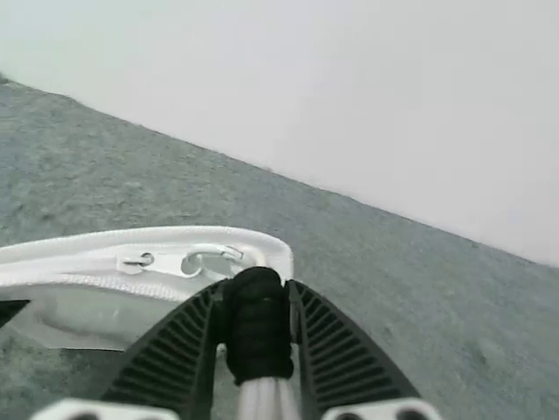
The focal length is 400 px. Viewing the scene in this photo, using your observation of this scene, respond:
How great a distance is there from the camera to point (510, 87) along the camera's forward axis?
1.531ft

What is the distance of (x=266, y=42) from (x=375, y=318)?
0.347m

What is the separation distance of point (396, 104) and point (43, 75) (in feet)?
1.573

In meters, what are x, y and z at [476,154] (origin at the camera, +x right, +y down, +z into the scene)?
(0.258, -0.073, 0.520)

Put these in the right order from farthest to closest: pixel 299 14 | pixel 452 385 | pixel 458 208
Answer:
1. pixel 458 208
2. pixel 299 14
3. pixel 452 385

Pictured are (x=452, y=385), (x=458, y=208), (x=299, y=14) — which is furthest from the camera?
(x=458, y=208)

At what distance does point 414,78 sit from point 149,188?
13.65 inches

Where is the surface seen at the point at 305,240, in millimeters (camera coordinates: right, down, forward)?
(32, 37, 491)

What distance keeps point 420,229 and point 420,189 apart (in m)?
0.060

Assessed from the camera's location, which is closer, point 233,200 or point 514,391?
point 514,391

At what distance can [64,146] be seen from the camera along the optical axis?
1.656ft

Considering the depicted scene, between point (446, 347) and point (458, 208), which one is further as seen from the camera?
point (458, 208)

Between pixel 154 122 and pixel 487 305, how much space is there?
0.503 meters

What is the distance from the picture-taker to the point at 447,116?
0.500 m

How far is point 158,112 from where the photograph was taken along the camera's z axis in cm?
56.4

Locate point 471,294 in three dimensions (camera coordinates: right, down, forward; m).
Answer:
(0.240, 0.105, 0.497)

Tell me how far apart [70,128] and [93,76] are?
3.04 inches

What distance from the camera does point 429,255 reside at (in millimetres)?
536

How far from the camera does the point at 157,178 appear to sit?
50.7 centimetres

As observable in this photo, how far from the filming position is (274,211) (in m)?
0.518

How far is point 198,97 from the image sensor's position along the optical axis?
54.4 cm

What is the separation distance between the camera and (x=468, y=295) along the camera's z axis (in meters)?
0.494
